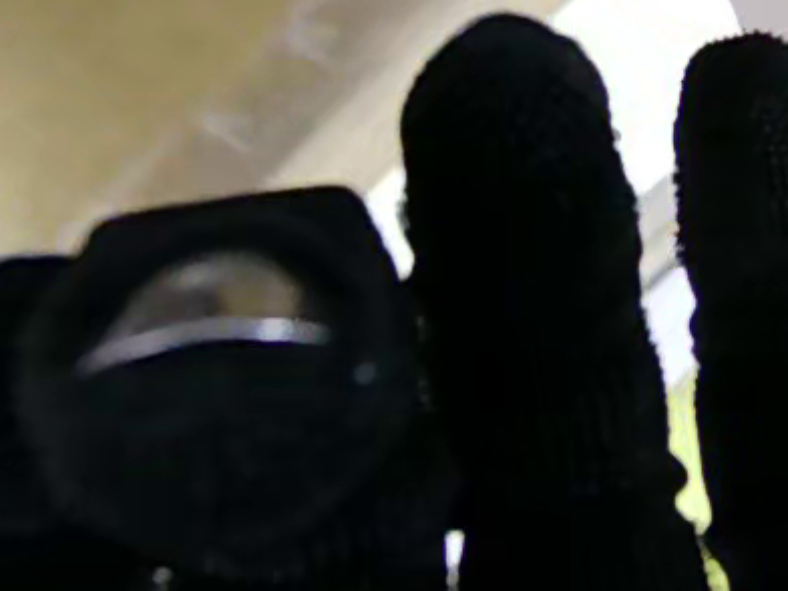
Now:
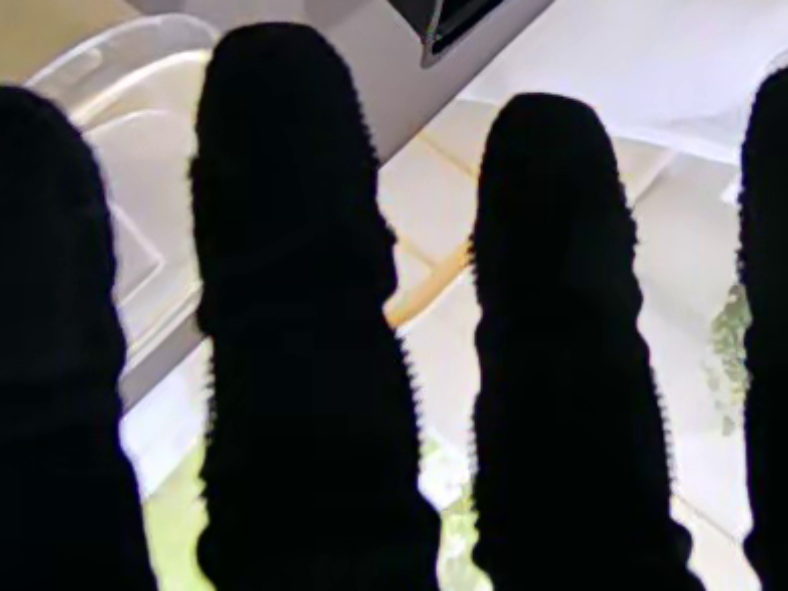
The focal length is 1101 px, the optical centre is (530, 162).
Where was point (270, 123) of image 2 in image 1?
moved
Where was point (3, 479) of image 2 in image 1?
on the gripper
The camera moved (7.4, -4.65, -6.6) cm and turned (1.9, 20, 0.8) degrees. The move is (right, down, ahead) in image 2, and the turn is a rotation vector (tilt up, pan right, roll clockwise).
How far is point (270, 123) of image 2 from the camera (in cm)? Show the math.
Match in image 1: it moved, so can't triangulate
Depth by eye ≈ 10.3 cm
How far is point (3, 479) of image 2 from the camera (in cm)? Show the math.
Match in image 1: it moves with the camera, so can't triangulate
Depth by eye ≈ 8.7 cm
